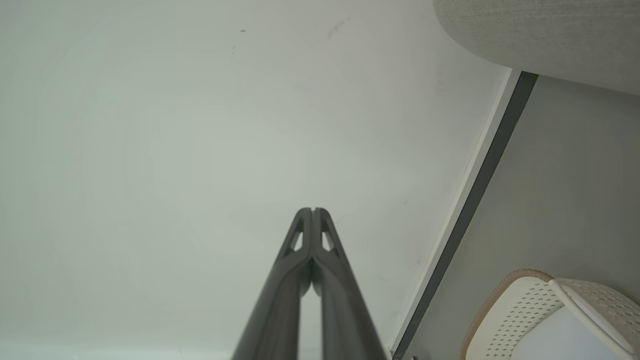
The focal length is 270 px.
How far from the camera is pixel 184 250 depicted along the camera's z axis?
69.8 cm

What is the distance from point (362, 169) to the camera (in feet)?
2.066

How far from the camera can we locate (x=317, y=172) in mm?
622

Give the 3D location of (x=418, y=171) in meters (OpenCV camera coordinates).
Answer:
(0.235, -0.021, 0.643)

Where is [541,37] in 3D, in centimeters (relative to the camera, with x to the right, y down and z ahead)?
(18.4, -11.9, 22.3)

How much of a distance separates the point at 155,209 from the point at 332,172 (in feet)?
1.430

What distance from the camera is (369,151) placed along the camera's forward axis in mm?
608

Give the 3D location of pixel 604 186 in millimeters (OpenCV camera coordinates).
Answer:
(459, 9, 413)

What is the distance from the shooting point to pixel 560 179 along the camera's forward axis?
49.1cm

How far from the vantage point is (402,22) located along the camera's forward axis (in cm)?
49.7

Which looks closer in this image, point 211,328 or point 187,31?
point 187,31

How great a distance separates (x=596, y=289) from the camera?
1.108 ft

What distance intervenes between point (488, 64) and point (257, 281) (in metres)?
0.780

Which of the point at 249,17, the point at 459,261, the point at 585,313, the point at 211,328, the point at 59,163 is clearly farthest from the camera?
the point at 211,328

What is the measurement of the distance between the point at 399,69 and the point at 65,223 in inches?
33.47

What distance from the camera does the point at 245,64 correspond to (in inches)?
20.00

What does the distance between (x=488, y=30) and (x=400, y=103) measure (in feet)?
0.930

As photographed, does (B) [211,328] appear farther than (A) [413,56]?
Yes

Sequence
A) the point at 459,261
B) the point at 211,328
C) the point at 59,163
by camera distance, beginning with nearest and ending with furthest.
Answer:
the point at 59,163 < the point at 459,261 < the point at 211,328

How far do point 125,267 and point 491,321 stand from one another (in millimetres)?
889

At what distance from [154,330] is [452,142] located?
3.515 ft

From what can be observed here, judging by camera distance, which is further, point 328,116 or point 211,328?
point 211,328

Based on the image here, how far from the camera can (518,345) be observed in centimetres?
48.0
